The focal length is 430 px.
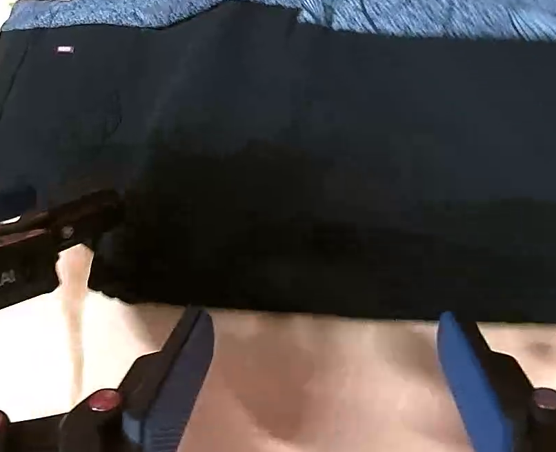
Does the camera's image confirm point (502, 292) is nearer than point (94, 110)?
Yes

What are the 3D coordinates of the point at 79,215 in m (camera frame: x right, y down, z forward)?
(-0.084, -0.004, 0.166)

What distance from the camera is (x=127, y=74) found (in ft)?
0.915

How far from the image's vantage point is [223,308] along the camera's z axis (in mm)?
219

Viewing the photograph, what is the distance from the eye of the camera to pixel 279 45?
8.74 inches

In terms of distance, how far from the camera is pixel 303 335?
0.660 ft

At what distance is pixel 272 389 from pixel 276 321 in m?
0.037

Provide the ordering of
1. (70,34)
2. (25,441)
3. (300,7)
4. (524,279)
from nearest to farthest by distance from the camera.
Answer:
(25,441) < (524,279) < (300,7) < (70,34)

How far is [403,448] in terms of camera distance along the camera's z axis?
0.173 meters

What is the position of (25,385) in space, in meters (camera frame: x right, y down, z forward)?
(-0.225, 0.140, 0.306)

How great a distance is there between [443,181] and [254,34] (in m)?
0.140

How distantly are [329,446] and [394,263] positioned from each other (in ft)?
0.321

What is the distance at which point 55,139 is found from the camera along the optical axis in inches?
11.40

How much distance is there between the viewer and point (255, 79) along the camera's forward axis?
0.225 metres

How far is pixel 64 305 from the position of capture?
297 mm

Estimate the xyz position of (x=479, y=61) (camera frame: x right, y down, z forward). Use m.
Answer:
(0.093, -0.077, 0.171)

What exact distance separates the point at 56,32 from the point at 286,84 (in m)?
0.245

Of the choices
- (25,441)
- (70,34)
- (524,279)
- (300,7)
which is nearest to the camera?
(25,441)

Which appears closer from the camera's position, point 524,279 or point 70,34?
point 524,279

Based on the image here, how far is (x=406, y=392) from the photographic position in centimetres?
17.6

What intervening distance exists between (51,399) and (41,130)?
217 millimetres

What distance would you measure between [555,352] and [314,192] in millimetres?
135
